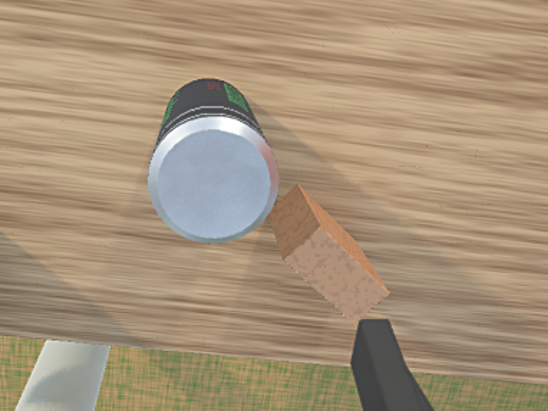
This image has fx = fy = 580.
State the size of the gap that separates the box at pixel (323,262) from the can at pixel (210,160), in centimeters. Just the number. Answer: 4.1
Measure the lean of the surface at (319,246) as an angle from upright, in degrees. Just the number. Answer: 90
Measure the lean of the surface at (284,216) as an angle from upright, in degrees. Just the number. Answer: 0
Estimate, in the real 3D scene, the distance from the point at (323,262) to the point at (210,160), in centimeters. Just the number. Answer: 10.8
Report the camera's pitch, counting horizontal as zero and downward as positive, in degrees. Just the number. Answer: 70
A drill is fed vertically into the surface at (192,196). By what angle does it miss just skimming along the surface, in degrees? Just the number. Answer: 90
